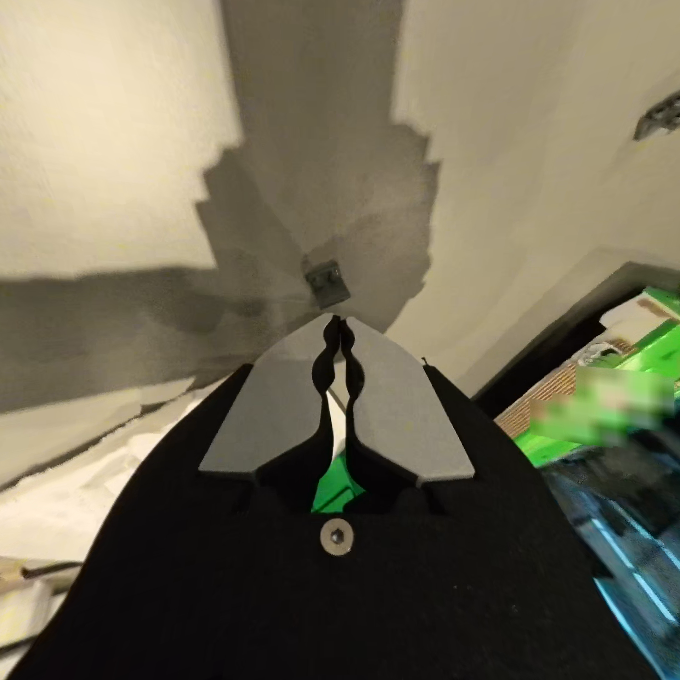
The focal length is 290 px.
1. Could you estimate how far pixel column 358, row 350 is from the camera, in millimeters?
Maybe 102 millimeters.
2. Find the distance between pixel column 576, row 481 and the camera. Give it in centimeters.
Roughly 319.4 centimeters.
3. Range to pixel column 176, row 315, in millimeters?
Around 130 millimeters.
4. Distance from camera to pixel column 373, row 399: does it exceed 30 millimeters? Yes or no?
yes
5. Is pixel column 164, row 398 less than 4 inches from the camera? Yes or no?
no
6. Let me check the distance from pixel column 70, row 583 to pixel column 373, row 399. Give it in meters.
Best guess: 3.839 meters.
